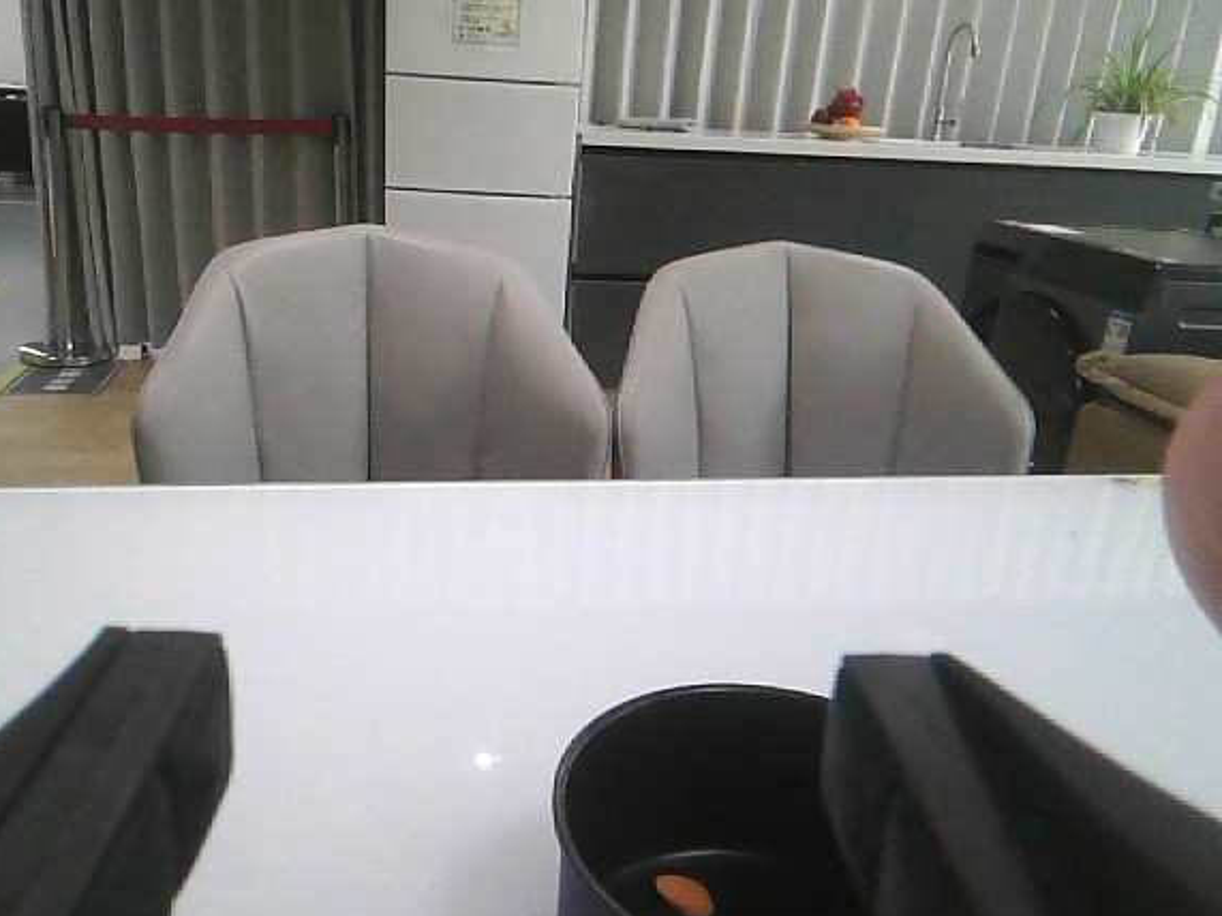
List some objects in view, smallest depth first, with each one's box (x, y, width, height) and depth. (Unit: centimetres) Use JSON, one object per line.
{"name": "beige chair", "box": [133, 225, 477, 259], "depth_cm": 117.3}
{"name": "beige chair", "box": [616, 242, 418, 237], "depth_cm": 125.7}
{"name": "black washing machine", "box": [961, 220, 261, 253], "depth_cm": 216.9}

